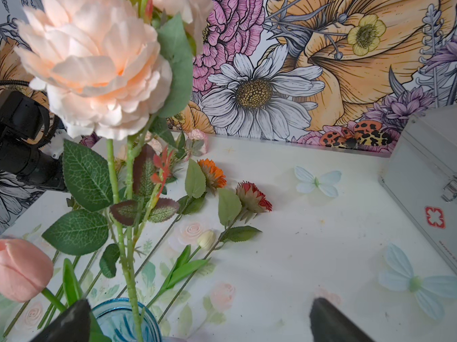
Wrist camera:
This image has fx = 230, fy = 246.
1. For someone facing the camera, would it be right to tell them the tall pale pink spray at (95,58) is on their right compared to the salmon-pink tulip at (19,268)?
no
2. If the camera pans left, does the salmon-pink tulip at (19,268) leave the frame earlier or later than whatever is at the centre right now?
later
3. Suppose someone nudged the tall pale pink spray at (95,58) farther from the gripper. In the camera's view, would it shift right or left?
left
